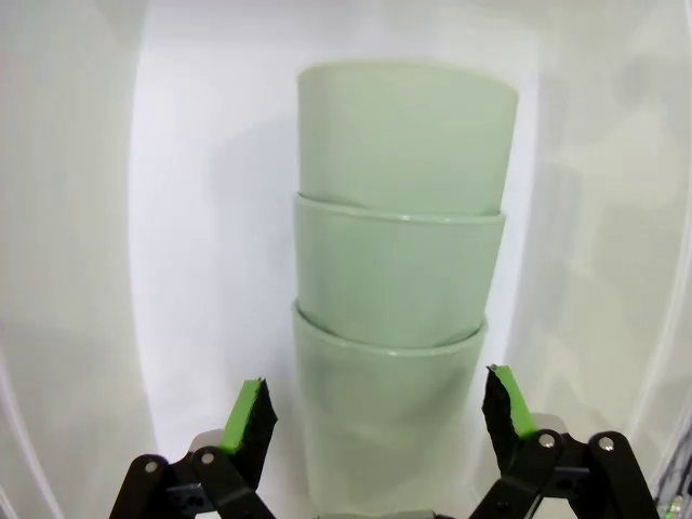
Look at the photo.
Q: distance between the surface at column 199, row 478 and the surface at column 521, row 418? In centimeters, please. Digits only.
9.0
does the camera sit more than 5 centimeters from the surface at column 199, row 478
yes
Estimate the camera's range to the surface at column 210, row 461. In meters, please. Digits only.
0.089
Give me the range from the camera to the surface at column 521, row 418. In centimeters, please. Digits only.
10.0
